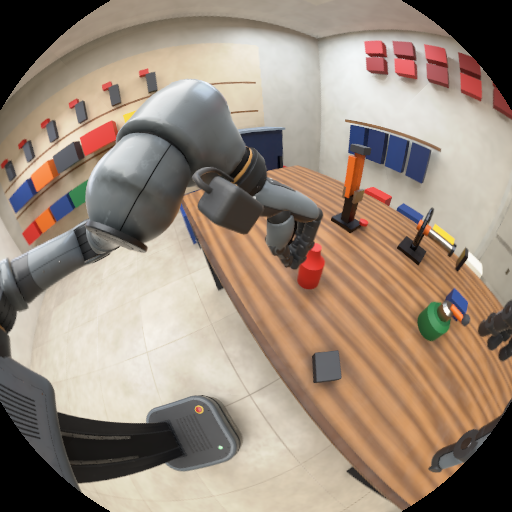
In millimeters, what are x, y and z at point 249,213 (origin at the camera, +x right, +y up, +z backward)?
(-3, 19, -78)

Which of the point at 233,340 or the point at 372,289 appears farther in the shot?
the point at 233,340

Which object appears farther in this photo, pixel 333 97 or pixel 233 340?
pixel 333 97

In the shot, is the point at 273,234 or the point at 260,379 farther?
the point at 260,379

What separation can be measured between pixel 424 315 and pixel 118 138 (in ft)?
1.99

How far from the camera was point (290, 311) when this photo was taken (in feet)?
1.30

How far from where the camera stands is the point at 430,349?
246mm

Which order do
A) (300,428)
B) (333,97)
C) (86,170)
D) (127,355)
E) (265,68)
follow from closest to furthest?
1. (300,428)
2. (127,355)
3. (86,170)
4. (265,68)
5. (333,97)

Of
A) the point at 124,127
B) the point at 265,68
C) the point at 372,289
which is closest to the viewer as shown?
the point at 124,127

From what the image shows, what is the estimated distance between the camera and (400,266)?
45.0 cm

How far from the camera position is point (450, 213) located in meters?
1.38

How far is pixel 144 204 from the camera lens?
7.7 cm

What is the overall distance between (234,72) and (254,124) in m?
0.95

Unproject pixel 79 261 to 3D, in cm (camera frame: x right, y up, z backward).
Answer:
(-35.2, -1.1, -22.8)

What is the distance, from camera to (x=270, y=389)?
890 millimetres

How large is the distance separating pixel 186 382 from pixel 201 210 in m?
1.31

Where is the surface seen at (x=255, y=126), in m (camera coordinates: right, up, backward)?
(-0.008, 2.047, -2.287)

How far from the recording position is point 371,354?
28.9 cm

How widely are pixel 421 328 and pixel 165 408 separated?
115.6 centimetres

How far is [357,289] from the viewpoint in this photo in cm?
41.6

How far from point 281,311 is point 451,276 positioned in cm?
69.2

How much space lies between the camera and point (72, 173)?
1250mm

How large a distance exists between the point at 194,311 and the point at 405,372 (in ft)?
4.62
